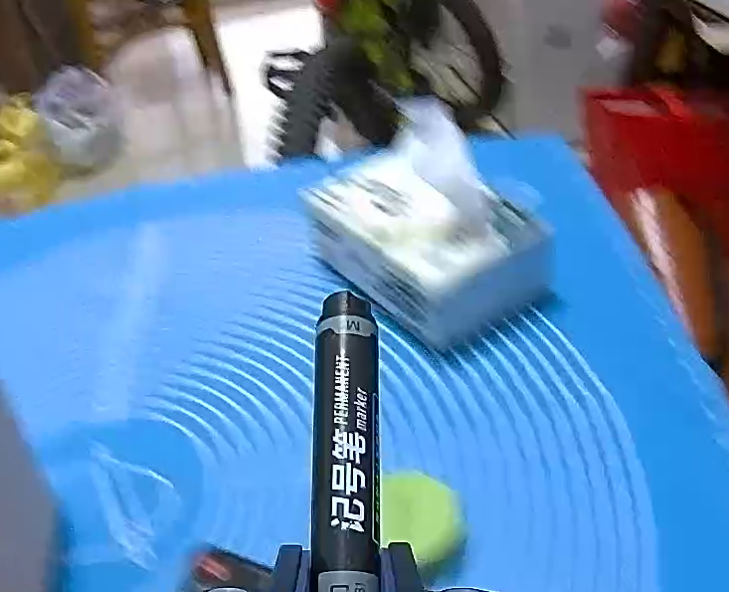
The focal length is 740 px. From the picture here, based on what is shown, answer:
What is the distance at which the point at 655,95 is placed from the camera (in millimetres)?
1105

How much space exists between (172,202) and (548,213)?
294 millimetres

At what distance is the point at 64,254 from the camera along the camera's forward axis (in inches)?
21.70

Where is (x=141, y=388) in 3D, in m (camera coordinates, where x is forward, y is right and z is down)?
(0.417, -0.129, 0.052)

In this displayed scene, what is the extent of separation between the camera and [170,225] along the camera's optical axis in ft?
1.837

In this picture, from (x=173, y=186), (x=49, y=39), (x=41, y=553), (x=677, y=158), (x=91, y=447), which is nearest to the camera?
(x=41, y=553)

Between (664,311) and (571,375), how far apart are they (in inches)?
3.28

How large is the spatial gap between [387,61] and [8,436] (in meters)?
0.757

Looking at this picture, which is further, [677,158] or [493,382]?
[677,158]

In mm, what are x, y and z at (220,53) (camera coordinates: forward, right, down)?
(1949, -388, -674)

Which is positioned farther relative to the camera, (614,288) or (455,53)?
(455,53)

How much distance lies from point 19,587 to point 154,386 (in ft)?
0.547

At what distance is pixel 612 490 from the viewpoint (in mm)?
324

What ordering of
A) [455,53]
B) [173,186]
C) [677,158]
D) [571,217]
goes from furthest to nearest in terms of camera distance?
[455,53], [677,158], [173,186], [571,217]

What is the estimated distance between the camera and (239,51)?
242.7cm

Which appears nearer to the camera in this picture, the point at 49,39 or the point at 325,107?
the point at 325,107

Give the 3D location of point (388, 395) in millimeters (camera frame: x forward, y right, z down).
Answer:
(390, 13, 52)

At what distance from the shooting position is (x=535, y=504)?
32.2 centimetres

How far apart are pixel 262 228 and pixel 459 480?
10.63 inches

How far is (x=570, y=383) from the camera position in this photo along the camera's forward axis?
1.250ft

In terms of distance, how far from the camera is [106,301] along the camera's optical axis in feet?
1.619

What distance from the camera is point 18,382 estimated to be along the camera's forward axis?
0.436 m

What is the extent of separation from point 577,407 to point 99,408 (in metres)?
0.266
